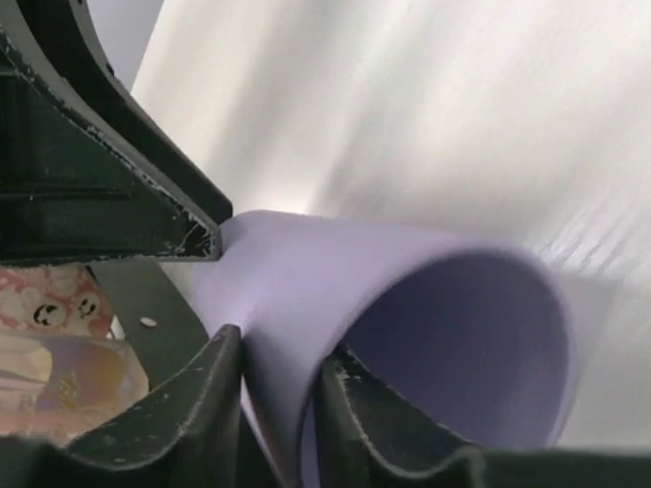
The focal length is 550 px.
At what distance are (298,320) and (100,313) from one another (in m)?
0.301

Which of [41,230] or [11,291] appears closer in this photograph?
[41,230]

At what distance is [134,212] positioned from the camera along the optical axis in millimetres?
181

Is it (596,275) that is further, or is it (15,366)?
(15,366)

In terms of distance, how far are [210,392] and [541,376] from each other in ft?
0.313

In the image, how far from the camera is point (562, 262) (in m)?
0.163

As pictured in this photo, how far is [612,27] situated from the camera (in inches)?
6.44

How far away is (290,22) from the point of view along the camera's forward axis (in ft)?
1.017

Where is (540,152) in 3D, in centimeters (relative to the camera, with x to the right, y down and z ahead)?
(6.7, -2.9, 17.5)

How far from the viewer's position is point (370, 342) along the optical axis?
7.87 inches

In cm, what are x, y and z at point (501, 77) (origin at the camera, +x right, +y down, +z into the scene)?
(6.0, -5.7, 19.1)

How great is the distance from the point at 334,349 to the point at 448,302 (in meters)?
0.065

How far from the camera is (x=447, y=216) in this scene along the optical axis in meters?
0.199

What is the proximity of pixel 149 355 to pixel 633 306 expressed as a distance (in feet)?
0.597

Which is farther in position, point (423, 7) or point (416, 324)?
point (423, 7)

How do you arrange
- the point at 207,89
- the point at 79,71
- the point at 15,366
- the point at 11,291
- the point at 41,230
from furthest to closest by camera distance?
1. the point at 207,89
2. the point at 11,291
3. the point at 15,366
4. the point at 79,71
5. the point at 41,230

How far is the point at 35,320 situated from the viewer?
1.164 ft

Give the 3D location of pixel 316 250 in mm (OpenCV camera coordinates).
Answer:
(-3, 2, 144)

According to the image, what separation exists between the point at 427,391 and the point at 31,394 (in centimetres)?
21.3

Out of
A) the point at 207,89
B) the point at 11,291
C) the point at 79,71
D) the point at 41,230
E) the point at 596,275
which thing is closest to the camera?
the point at 596,275

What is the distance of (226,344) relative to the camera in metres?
0.123

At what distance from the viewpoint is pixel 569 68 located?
17.2cm

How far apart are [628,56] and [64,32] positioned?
0.193 metres
